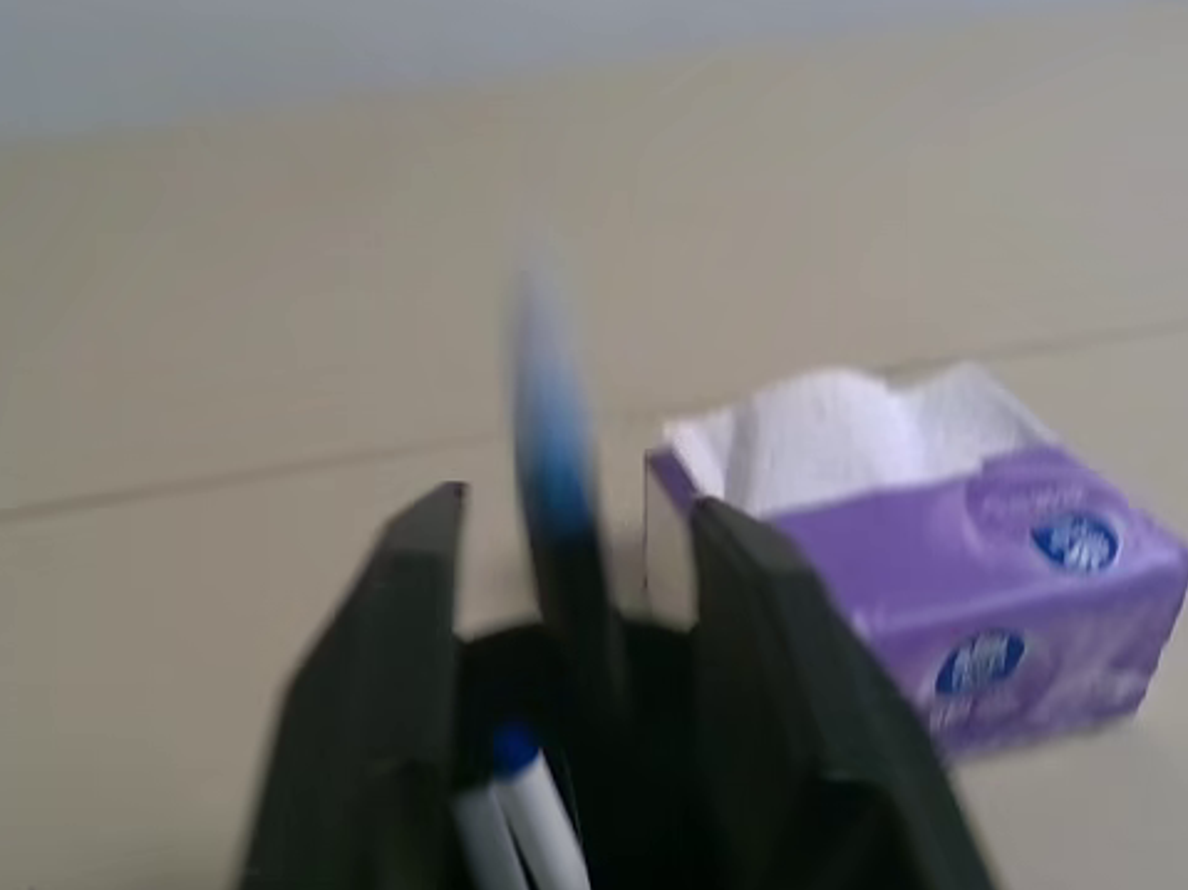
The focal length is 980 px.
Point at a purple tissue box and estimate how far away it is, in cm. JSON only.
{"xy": [1015, 593], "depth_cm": 23.9}
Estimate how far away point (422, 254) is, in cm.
60.0
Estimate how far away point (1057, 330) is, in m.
0.457
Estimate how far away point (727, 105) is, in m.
0.777
